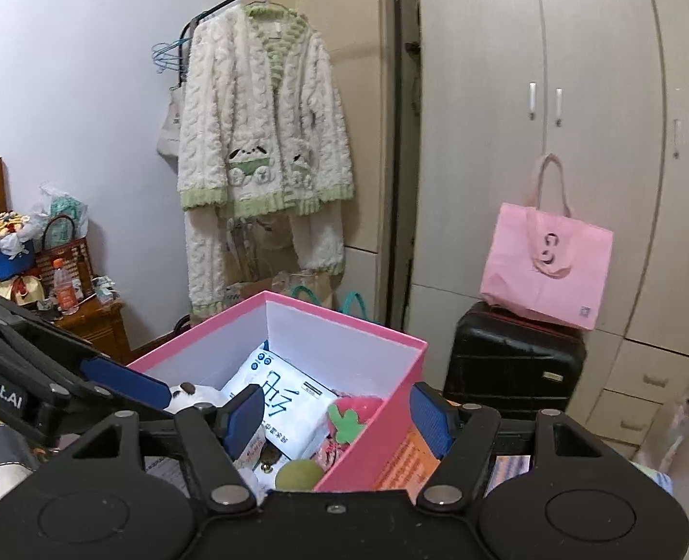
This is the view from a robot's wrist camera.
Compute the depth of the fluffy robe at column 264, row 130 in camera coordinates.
889mm
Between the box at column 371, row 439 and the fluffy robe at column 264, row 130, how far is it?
862mm
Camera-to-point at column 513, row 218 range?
821mm
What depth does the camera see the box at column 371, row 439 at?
235mm
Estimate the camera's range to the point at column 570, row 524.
37mm
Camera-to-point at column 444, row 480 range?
58mm
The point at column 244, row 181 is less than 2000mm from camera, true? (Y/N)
Y
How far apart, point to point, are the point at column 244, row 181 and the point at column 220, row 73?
301mm
